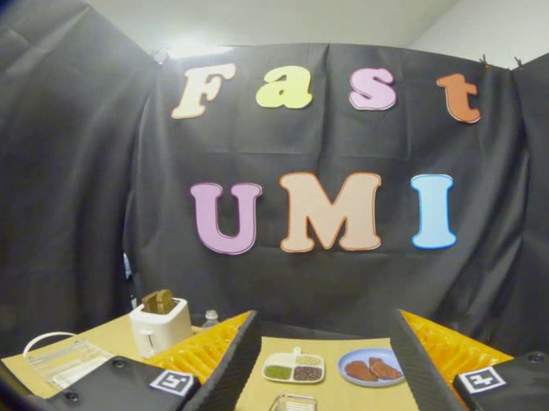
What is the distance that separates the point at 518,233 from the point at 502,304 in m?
0.341

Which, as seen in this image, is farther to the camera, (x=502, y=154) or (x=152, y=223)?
(x=152, y=223)

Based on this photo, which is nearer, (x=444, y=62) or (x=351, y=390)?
(x=351, y=390)

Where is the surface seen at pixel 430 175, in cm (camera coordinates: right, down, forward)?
(57.0, -13.2, 86.8)

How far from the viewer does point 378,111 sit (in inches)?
38.06

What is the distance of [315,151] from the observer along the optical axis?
0.998 metres

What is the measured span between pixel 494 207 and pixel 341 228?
59.9 centimetres

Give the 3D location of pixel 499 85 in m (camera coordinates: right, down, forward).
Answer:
(1.029, -0.692, 0.827)

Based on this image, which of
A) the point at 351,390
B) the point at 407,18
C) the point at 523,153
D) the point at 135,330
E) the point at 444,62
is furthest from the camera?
the point at 407,18

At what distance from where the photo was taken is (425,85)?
0.935 meters

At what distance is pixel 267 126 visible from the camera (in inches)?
41.97

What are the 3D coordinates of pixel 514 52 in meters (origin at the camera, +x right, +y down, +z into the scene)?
(1.212, -0.999, 0.757)

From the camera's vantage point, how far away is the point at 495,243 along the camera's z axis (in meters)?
0.739

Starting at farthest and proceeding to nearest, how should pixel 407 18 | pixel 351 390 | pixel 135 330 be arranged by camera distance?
1. pixel 407 18
2. pixel 135 330
3. pixel 351 390

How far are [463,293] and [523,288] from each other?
27.0cm

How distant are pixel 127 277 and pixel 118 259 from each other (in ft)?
0.402

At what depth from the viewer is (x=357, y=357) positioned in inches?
23.38

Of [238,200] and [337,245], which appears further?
[238,200]

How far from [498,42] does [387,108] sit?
107.9 centimetres

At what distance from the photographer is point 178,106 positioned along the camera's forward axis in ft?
3.953

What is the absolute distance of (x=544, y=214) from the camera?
61.2 cm

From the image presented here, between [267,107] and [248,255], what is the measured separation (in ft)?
2.293

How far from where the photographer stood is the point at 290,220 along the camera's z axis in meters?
0.972
